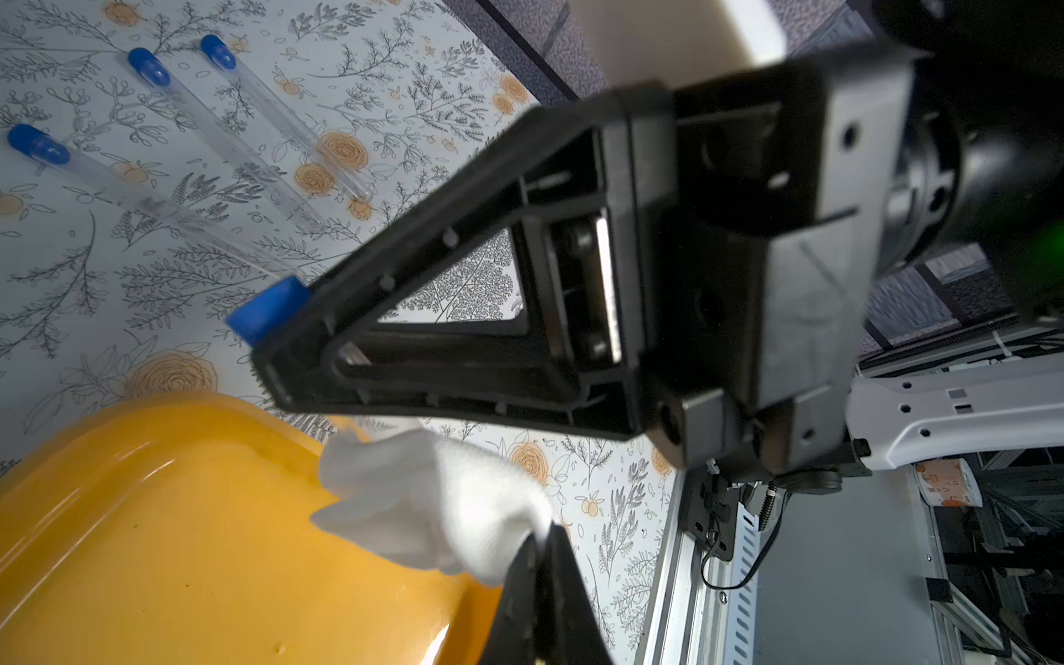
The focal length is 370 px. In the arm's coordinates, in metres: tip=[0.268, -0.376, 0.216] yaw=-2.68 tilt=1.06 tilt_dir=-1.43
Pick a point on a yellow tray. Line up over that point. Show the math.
Yellow tray: at (144, 518)
Going straight down, the gripper lands at: (393, 549)
Gap right in the picture ≈ -0.126 m
Gap up in the picture ≈ 0.014 m
Picture right, in the arm's axes = (cos(yaw), sin(yaw)) = (cos(-2.68), sin(-2.68)) = (-0.895, -0.445)
Picture up, in the arm's axes = (-sin(yaw), cos(yaw)) = (0.445, -0.895)
Move = gap right · picture right + gap up · picture up = -0.126 · (-0.895, -0.445) + 0.014 · (0.445, -0.895) = (0.119, 0.044) m
New position = tip + move = (0.268, -0.376) + (0.119, 0.044) = (0.387, -0.332) m
Distance to move = √(0.119² + 0.044²) = 0.127 m
Lined up already (within 0.02 m)? 0.127 ≥ 0.02, so no
